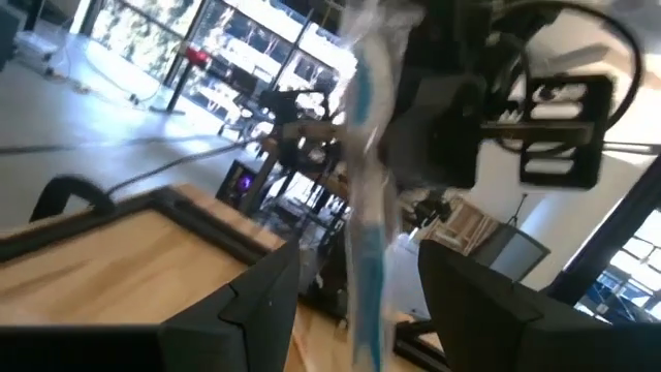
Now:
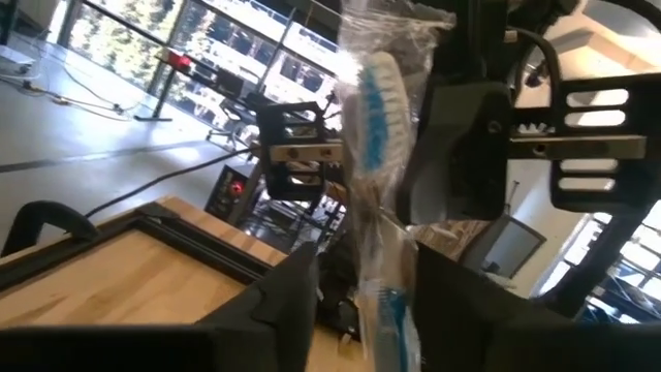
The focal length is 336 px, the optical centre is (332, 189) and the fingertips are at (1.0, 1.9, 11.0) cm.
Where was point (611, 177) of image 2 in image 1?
[569, 161]
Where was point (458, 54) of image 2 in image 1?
[447, 52]
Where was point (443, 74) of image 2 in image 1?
[432, 68]
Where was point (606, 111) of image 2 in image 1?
[568, 105]
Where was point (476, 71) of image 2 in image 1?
[459, 67]
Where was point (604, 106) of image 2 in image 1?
[565, 100]
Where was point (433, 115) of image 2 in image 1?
[417, 98]
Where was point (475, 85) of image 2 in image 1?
[455, 76]
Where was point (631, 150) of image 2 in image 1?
[581, 136]
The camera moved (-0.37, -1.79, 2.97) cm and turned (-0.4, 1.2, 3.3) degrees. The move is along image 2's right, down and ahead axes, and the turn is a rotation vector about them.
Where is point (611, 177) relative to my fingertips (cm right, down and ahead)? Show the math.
Match in image 1: (569, 161)
Lens distortion: small
Without the rotation = (569, 161) rotated by (0.4, -1.2, -3.3) degrees = (557, 146)
Parallax in x = 557 - 611 = -54 px
Pixels from centre = 557 - 332 = 225 px
Depth = (focal length * move right - pixels from centre * move ahead) / parallax = (336 * (-0.37) - 225 * 2.97) / (-54) = (-124.32 - 668.25) / (-54) = -792.57 / (-54) = 14.7 cm
Right of the camera ≈ 12.4 cm
Down from the camera ≈ -0.5 cm
From the fingertips = (right, down, depth) - fingertips = (12.4, -0.5, 14.7) - (1.0, 1.9, 11.0) = (11.4, -2.4, 3.7) cm
Would the fingertips close on that exact spot? no
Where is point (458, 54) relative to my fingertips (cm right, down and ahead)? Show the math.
Match in image 1: (447, 52)
Lens distortion: small
Without the rotation = (447, 52) rotated by (0.4, -1.2, -3.3) degrees = (431, 44)
Parallax in x = 431 - 458 = -27 px
Pixels from centre = 431 - 332 = 99 px
Depth = (focal length * move right - pixels from centre * move ahead) / parallax = (336 * (-0.37) - 99 * 2.97) / (-27) = (-124.32 - 294.03) / (-27) = -418.35 / (-27) = 15.5 cm
Right of the camera = (x - centre x) * depth / focal length = (458 - 332) * 15.5 / 336 = 5.8 cm
Down from the camera = (y - centre y) * depth / focal length = (54 - 189) * 15.5 / 336 = -6.2 cm
From the fingertips = (right, down, depth) - fingertips = (5.8, -6.2, 15.5) - (1.0, 1.9, 11.0) = (4.8, -8.1, 4.5) cm
Would the fingertips close on that exact spot? no
